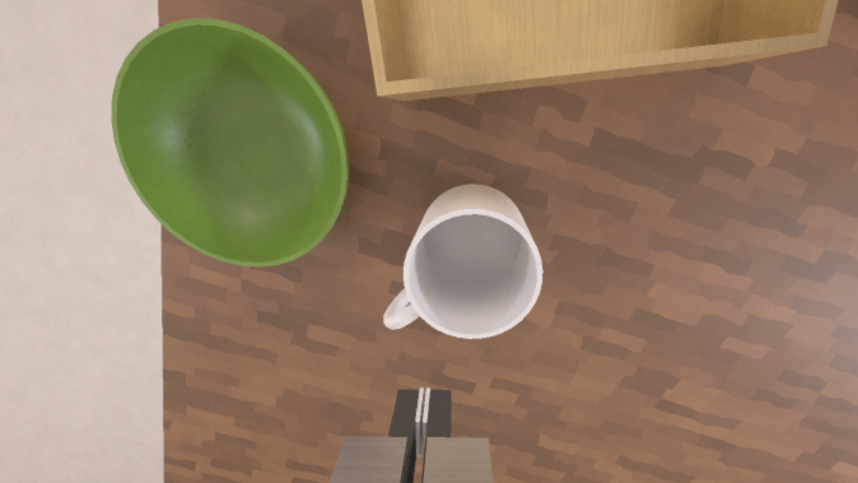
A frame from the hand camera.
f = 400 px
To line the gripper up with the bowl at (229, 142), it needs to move 0.15 m left.
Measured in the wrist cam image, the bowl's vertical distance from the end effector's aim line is 0.08 m up.
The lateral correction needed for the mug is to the right.
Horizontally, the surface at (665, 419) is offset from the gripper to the right.
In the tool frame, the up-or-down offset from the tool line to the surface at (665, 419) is 0.16 m down.
